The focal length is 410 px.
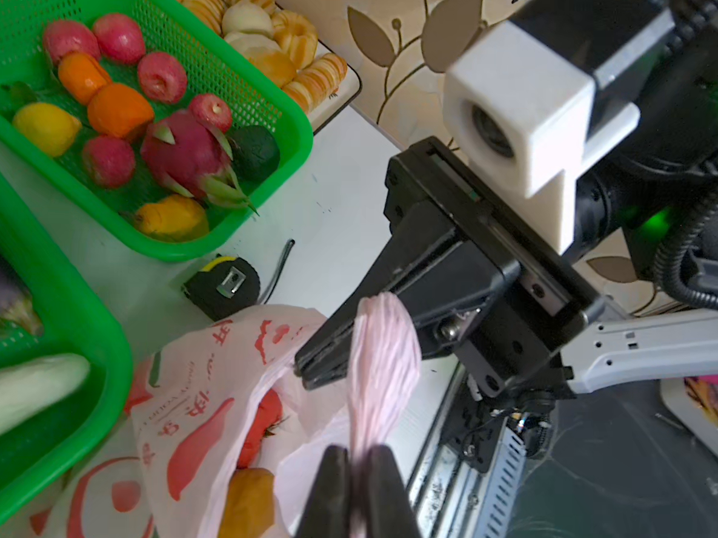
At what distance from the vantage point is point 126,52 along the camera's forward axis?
20.00 inches

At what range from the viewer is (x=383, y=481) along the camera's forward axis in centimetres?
8.2

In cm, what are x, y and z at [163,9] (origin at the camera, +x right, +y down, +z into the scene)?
(-25.3, -31.4, 50.2)

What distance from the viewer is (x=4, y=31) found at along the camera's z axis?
446 mm

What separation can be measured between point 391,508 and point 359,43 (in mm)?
738

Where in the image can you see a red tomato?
(267, 419)

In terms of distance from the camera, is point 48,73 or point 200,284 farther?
point 48,73

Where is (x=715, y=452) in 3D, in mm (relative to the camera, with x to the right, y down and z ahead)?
(581, 276, 680)

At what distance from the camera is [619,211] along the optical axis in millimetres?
200

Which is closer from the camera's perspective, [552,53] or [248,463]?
[552,53]

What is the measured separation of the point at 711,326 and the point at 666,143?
1.024 feet

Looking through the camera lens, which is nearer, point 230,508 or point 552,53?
point 552,53

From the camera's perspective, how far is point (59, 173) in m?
0.365

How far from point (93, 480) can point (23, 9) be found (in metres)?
0.488

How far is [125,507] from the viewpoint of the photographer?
298mm

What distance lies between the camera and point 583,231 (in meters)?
0.188

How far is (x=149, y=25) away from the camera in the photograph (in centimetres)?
52.5

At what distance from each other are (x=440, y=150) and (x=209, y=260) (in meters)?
0.379
